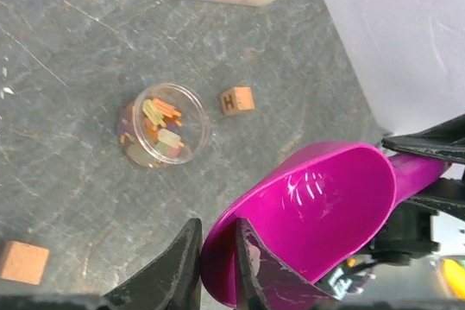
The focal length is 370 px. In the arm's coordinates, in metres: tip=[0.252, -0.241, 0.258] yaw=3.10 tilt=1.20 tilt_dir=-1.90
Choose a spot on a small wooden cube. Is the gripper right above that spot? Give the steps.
Small wooden cube: at (23, 259)
Spot straight below the gripper: (56, 245)
Error right in the image ≈ -0.031 m
Error up in the image ≈ -0.013 m
Image right, in the arm's axes = (cos(yaw), sin(yaw)) = (cos(3.10), sin(3.10)) = (-0.999, 0.042)
Image up, in the arm's axes = (-sin(yaw), cos(yaw)) = (-0.042, -0.999)
Move = error right × image right + error up × image up = -0.031 × (-0.999, 0.042) + (-0.013) × (-0.042, -0.999) = (0.032, 0.012) m
Target = tip + move = (0.252, -0.241) + (0.032, 0.012) = (0.284, -0.229) m
Distance to move = √(0.032² + 0.012²) = 0.034 m
Lined up (within 0.02 m)? 0.034 ≥ 0.02, so no
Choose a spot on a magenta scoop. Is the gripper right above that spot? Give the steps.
Magenta scoop: at (316, 209)
Spot straight below the gripper: (56, 245)
Error right in the image ≈ 0.064 m
Error up in the image ≈ 0.011 m
Image right, in the arm's axes = (cos(yaw), sin(yaw)) = (cos(3.10), sin(3.10)) = (-0.999, 0.042)
Image up, in the arm's axes = (-sin(yaw), cos(yaw)) = (-0.042, -0.999)
Move = error right × image right + error up × image up = 0.064 × (-0.999, 0.042) + 0.011 × (-0.042, -0.999) = (-0.064, -0.008) m
Target = tip + move = (0.252, -0.241) + (-0.064, -0.008) = (0.188, -0.249) m
Distance to move = √((-0.064)² + (-0.008)²) = 0.064 m
Lined up (within 0.02 m)? 0.064 ≥ 0.02, so no
